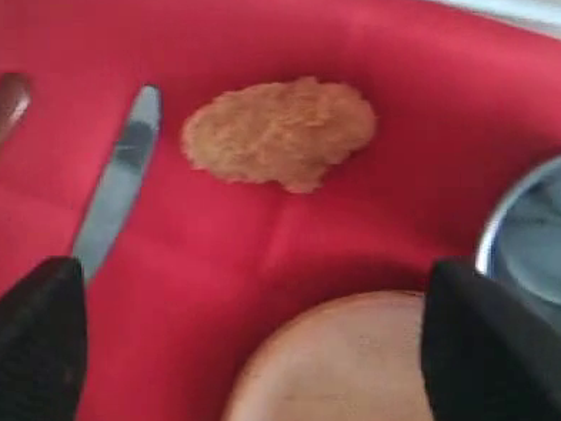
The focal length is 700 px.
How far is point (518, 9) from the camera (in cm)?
17.5
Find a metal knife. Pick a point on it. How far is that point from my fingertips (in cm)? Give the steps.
Where the fingertips would meet: pixel (261, 310), depth: about 12.0 cm
Metal knife: pixel (120, 180), depth: about 29.3 cm
Ahead = object depth - fingertip depth = 29.3 - 12.0 = 17.3 cm
Right of the fingertips: about -5.6 cm
Down from the fingertips: about -0.6 cm
Straight-line distance = sqrt(ahead^2 + right^2 + down^2) = sqrt(17.3^2 + (-5.6)^2 + (-0.6)^2) = 18.2 cm
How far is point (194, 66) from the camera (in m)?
0.280
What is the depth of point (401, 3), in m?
0.251
